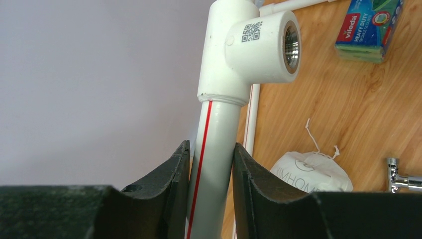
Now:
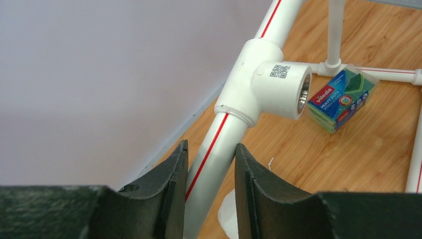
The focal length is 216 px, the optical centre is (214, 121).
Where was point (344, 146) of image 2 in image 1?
[391, 84]
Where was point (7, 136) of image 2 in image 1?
[57, 173]
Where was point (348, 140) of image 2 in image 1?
[395, 75]
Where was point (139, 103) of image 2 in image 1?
[157, 104]
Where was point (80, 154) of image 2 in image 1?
[123, 167]
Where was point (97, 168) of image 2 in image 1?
[143, 173]
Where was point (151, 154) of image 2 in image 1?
hidden
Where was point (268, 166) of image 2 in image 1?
[306, 129]
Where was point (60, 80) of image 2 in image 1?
[77, 110]
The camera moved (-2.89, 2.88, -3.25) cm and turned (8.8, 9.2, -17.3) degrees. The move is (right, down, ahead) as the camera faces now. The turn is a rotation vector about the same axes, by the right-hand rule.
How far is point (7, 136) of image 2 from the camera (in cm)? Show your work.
In image 1: (57, 173)
Lens distortion: small
Corrected for the turn = (57, 173) rotated by (-8.8, -9.2, 17.3) degrees = (-27, 155)
Disparity in x = -27 - 7 = -34 px
Pixels from centre = -27 - 214 = -241 px
Depth = (focal length * move right - pixels from centre * move ahead) / disparity = (216 * (-2.89) - (-241) * (-3.25)) / (-34) = (-624.24 - 783.25) / (-34) = -1407.49 / (-34) = 41.4 cm
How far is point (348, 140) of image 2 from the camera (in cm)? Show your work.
In image 1: (395, 75)
Lens distortion: small
Corrected for the turn = (395, 75) rotated by (-8.8, -9.2, 17.3) degrees = (343, 156)
Disparity in y = 156 - 140 = 16 px
Pixels from centre = 156 - 121 = 35 px
Depth = (focal length * move down - pixels from centre * move ahead) / disparity = (216 * 2.88 - 35 * (-3.25)) / 16 = (622.08 - (-113.75)) / 16 = 735.83 / 16 = 46.0 cm
